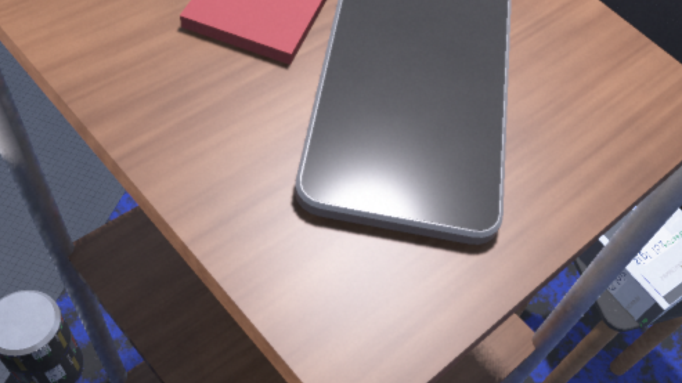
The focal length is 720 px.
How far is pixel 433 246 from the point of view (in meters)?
0.263

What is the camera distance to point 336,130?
0.912 feet

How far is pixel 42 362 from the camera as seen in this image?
0.698 m

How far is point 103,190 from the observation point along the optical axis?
1.847 m

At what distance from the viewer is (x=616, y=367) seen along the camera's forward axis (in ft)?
2.730

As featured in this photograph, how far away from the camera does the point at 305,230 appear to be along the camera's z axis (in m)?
0.261

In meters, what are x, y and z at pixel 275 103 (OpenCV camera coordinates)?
(-0.025, -0.035, 0.294)

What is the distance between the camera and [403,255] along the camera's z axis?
0.851 feet

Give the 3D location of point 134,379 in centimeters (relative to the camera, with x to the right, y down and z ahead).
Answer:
(-21.5, 19.8, 77.2)

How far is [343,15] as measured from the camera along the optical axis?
0.314 meters

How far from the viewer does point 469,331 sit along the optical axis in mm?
245
